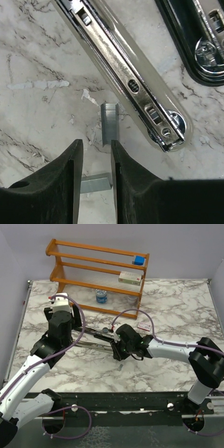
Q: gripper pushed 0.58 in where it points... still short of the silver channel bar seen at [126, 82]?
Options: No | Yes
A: Yes
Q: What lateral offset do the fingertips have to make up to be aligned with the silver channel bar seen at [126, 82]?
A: Right by 0.8 in
